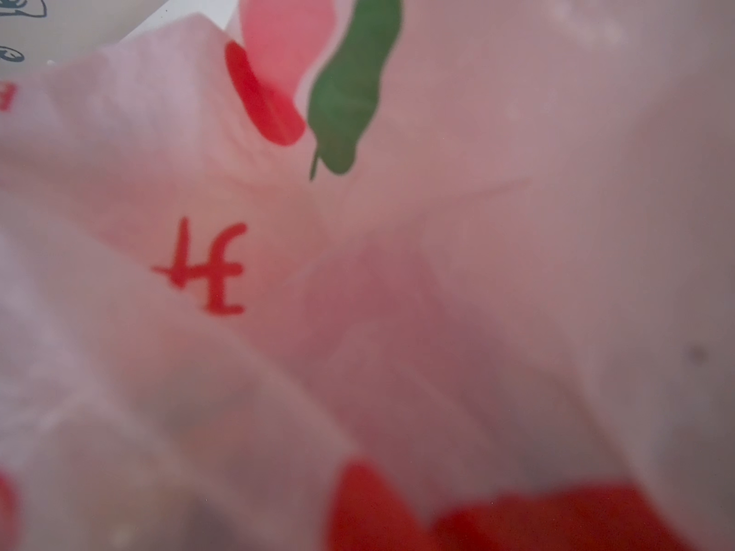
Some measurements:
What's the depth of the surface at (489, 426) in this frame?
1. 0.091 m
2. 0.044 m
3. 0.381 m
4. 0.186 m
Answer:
1
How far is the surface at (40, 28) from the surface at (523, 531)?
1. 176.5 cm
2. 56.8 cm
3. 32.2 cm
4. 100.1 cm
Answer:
2
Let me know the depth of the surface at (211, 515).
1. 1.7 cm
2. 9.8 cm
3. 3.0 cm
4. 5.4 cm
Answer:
2
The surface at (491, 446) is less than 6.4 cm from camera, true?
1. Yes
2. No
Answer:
2
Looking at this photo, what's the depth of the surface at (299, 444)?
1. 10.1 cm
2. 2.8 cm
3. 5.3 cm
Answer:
1
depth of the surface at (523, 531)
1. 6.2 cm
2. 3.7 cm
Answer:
1
